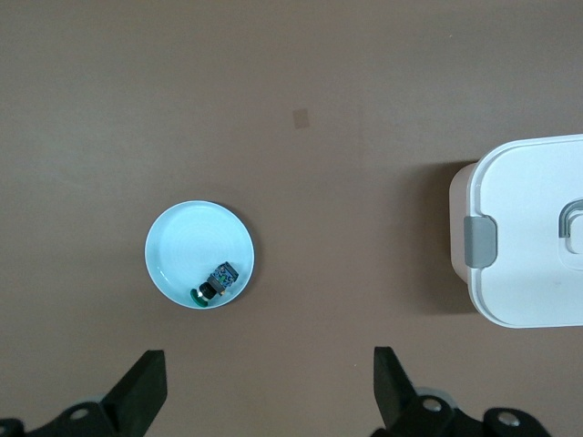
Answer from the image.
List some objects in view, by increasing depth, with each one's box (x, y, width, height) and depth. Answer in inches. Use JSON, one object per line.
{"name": "white storage box", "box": [450, 135, 133, 193], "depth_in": 16.7}
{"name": "small black toy figure", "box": [190, 262, 49, 46], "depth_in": 23.0}
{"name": "light blue plate", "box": [145, 200, 109, 110], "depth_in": 23.7}

